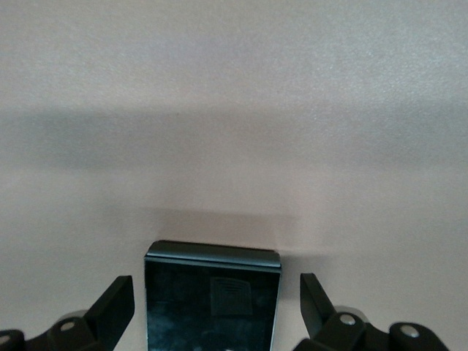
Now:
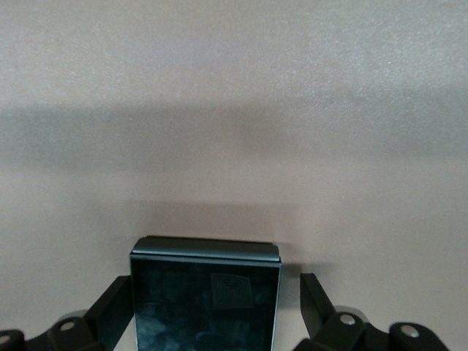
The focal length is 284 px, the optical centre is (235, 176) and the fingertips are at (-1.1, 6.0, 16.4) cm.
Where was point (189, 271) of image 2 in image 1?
[197, 274]
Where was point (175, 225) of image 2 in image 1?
[186, 231]
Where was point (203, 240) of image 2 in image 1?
[211, 246]
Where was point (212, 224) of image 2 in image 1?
[219, 231]
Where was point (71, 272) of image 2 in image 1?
[88, 271]
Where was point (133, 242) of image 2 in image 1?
[147, 245]
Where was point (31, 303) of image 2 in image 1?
[50, 298]
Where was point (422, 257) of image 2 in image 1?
[417, 260]
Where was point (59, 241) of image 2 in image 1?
[79, 242]
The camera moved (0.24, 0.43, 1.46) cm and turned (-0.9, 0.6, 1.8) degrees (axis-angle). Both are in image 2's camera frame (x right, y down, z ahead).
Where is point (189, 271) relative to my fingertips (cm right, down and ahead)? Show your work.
Match in image 1: (197, 274)
Lens distortion: small
Corrected for the turn = (197, 274) rotated by (0.9, -0.6, -1.8) degrees = (197, 270)
Parallax in x = 197 - 189 = 8 px, too small to triangulate
Depth ≈ 13.3 cm
Right of the camera = (x - centre x) × depth / focal length = (189 - 235) × 13.3 / 284 = -2.2 cm
Down from the camera = (y - centre y) × depth / focal length = (271 - 176) × 13.3 / 284 = 4.4 cm
Offset = (right, down, depth) - fingertips = (-2.2, 4.4, 13.3) - (-1.1, 6.0, 16.4) = (-1.1, -1.6, -3.1) cm
Between the fingers? no
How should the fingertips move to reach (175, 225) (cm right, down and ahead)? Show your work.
Match in image 1: (186, 231)
Lens distortion: small, but the parallax is too slight for a reliable depth
Depth ≈ 14.5 cm
Right of the camera = (x - centre x) × depth / focal length = (175 - 235) × 14.5 / 284 = -3.1 cm
Down from the camera = (y - centre y) × depth / focal length = (225 - 176) × 14.5 / 284 = 2.5 cm
Offset = (right, down, depth) - fingertips = (-3.1, 2.5, 14.5) - (-1.1, 6.0, 16.4) = (-2.0, -3.5, -1.9) cm
Between the fingers? no
